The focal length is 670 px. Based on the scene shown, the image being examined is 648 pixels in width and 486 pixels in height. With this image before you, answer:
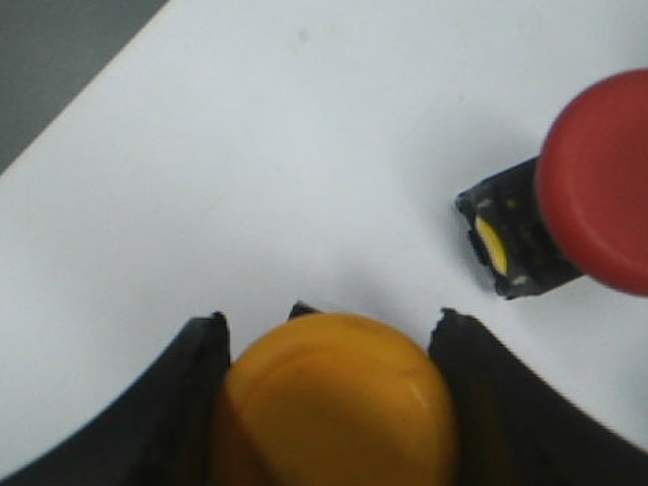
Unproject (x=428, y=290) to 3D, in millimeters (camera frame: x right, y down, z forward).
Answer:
(29, 13, 185)

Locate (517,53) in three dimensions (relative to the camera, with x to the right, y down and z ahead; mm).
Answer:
(56, -54, 190)

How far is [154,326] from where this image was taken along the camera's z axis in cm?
18.5

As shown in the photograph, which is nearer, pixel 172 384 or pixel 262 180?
pixel 172 384

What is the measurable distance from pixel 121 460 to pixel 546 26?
16.8 centimetres

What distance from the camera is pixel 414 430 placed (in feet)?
0.336

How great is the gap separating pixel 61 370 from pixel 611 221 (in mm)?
145

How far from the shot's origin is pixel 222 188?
0.616 feet

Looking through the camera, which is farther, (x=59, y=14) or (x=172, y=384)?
(x=59, y=14)

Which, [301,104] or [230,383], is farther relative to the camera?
[301,104]

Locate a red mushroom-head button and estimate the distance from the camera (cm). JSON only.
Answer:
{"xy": [647, 180], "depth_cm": 11.1}

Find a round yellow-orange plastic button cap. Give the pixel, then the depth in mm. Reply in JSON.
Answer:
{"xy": [334, 436], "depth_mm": 103}

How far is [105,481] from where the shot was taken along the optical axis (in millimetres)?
70

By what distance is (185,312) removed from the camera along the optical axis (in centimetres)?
18.5

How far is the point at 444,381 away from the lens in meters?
0.110

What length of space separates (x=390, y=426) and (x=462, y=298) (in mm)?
87

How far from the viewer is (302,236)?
186 millimetres

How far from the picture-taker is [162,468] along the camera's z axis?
0.271 ft
